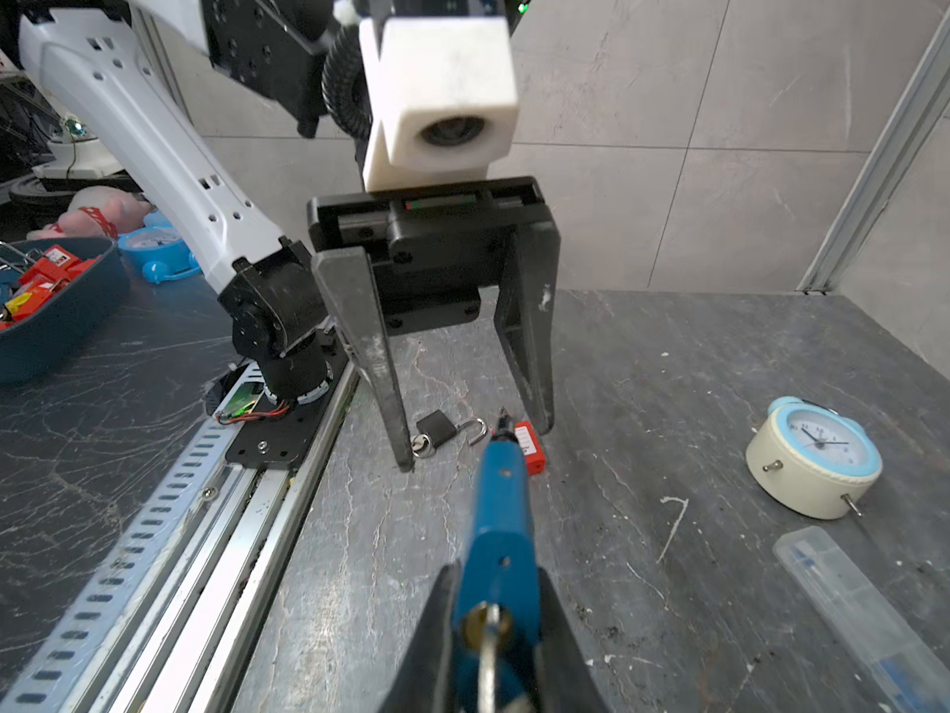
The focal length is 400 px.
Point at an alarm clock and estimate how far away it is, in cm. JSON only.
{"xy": [811, 451], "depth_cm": 33.5}
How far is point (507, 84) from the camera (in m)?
0.096
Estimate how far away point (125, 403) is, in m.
0.432
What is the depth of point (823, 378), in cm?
47.8
